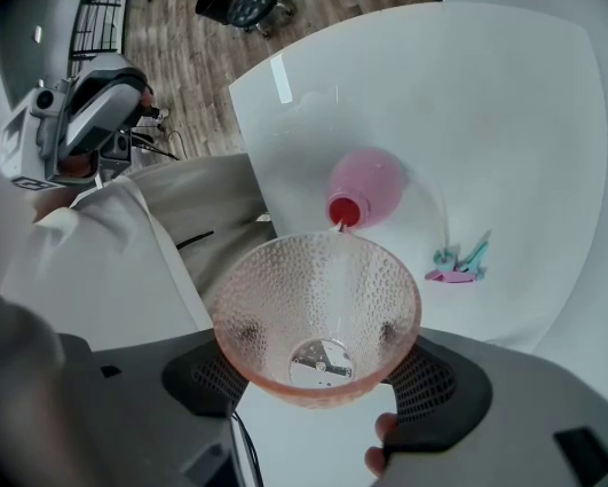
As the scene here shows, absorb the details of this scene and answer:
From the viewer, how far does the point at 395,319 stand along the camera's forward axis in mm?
70

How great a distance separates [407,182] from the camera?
0.20 metres

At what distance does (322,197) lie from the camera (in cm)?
26.6

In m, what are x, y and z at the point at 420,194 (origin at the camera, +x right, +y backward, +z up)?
(0.154, -0.195, 0.066)

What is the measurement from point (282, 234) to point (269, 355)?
263 mm

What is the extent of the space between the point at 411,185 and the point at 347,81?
0.16m

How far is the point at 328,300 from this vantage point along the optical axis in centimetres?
10.3

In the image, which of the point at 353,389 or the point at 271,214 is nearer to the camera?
the point at 353,389

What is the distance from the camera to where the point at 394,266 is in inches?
2.87

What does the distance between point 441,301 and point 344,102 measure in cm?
35.9

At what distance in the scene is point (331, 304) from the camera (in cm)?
10.3

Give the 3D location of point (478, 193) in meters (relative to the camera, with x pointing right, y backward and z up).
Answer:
(0.222, -0.156, 0.065)

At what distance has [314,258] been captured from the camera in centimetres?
9.7

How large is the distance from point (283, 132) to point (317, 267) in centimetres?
23.5

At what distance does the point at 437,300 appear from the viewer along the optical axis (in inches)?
9.97

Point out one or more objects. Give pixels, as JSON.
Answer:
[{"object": "white table", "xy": [508, 122]}, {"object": "round pink container", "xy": [371, 185]}, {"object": "clear pinkish dimpled cup", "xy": [315, 305]}]

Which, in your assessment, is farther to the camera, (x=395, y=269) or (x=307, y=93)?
(x=307, y=93)

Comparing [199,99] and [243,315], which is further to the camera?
[199,99]
